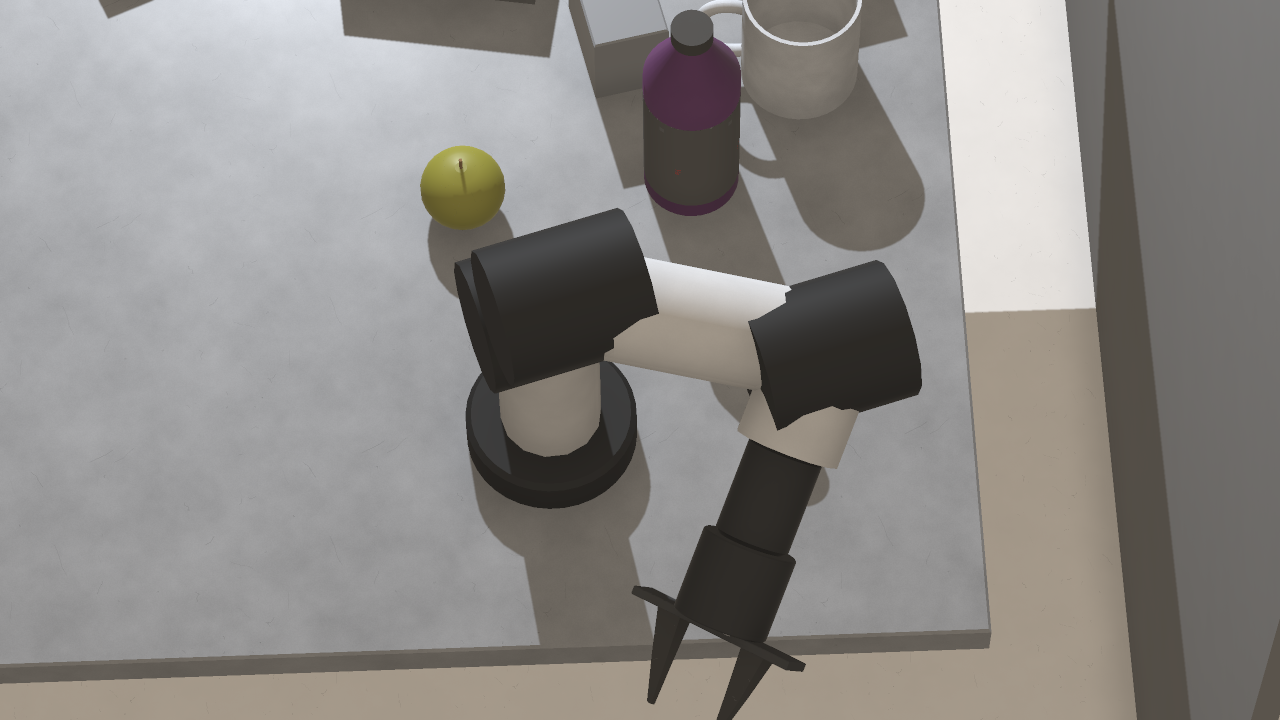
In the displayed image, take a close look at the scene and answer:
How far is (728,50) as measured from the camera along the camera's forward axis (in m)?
3.037

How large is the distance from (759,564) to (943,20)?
143.0 cm

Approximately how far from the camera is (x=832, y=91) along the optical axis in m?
3.161

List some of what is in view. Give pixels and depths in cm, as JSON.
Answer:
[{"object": "mug", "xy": [796, 52], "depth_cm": 310.3}]

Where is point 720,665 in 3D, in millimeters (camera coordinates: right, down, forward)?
(71, 270, 3798)

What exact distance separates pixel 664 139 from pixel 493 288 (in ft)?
1.181

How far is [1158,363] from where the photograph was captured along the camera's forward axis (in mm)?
3543

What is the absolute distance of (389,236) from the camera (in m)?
3.136

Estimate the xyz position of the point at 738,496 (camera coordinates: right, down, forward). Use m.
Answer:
(0.064, 0.089, 2.797)

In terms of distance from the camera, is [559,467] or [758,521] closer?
[758,521]

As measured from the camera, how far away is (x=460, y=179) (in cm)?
309.4

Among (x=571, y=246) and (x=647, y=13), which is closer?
(x=571, y=246)

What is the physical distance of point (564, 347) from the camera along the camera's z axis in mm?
2751

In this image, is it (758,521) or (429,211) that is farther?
(429,211)

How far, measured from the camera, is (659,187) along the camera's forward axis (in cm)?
312.4

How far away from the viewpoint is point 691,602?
2.799m

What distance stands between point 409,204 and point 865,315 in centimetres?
50.5

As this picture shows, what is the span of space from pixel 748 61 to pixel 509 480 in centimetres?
38.0
